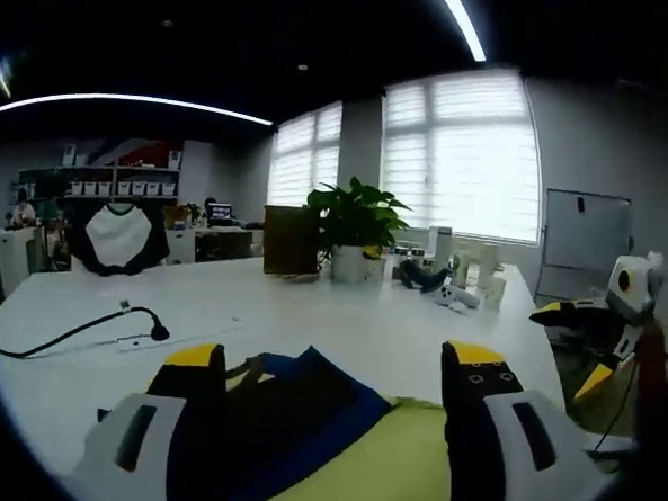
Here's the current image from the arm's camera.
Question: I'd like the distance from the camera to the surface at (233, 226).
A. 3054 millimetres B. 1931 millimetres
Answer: A

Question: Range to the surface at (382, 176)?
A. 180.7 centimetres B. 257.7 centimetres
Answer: B

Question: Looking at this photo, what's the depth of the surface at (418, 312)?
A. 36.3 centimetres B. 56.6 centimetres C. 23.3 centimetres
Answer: B

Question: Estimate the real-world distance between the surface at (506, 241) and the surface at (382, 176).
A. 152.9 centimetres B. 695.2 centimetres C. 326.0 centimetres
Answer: A

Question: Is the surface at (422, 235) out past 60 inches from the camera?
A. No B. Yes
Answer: B

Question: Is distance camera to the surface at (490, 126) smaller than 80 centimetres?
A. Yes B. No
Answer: B

